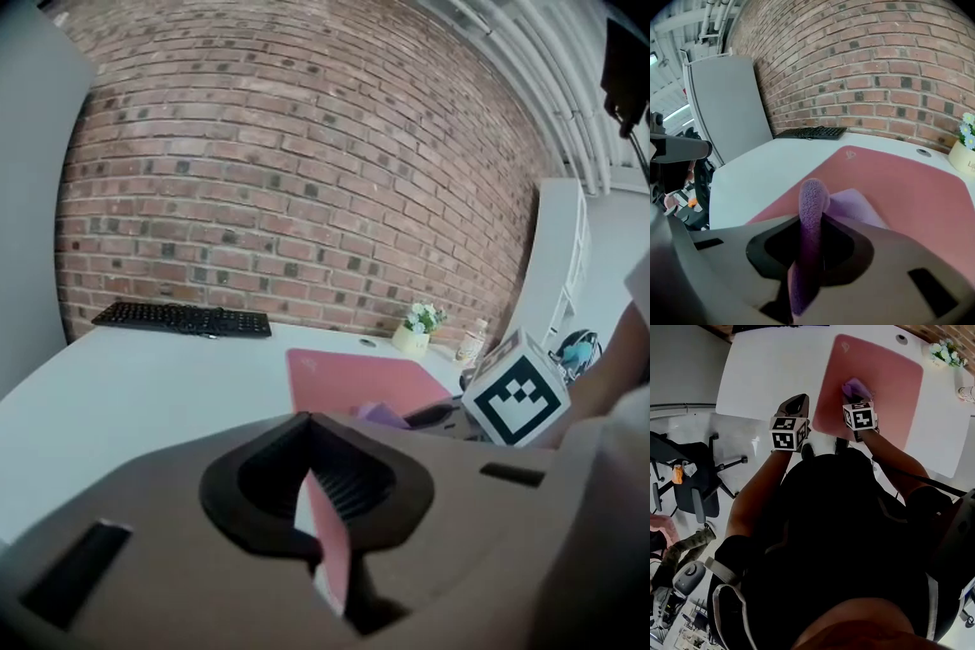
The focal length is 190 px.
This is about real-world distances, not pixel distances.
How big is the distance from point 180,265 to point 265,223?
273 millimetres

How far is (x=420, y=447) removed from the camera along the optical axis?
0.223 ft

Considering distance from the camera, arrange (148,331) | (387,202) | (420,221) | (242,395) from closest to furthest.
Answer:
1. (242,395)
2. (148,331)
3. (387,202)
4. (420,221)

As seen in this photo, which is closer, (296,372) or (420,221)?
(296,372)

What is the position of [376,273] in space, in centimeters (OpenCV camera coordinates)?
(17.5, -17.4, 63.0)

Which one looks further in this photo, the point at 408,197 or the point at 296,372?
the point at 408,197

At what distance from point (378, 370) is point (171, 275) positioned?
0.621 meters

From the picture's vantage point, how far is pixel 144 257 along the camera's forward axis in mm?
391

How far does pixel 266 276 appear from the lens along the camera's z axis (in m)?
0.528

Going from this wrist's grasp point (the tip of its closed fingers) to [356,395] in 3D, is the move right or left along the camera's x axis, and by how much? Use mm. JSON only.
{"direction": "right", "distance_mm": 61}

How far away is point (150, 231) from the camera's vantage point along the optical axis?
1.216ft

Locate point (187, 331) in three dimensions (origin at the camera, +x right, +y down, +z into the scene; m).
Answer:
(-0.304, 0.017, 0.363)

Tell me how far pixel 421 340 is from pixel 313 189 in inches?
22.55

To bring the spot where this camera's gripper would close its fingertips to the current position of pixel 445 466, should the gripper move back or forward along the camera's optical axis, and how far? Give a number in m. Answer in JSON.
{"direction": "back", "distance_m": 0.058}

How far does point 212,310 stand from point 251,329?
13.6cm

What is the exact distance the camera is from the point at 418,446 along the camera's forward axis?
69mm

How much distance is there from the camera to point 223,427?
21.0cm

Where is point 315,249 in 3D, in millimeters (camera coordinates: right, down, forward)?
(-26, -223, 539)

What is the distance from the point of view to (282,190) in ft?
1.461

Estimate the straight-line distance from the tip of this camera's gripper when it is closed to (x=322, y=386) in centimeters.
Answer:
24.4

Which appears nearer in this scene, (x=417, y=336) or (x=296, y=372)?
(x=296, y=372)

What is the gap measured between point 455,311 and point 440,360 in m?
0.352

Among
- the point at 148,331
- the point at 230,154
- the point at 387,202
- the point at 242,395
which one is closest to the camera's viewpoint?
the point at 242,395

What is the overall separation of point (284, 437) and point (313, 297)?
21.07 inches

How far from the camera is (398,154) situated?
481 millimetres

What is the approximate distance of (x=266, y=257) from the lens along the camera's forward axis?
0.506m

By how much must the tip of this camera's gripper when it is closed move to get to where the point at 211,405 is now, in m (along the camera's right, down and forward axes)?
(-0.158, 0.065, 0.122)
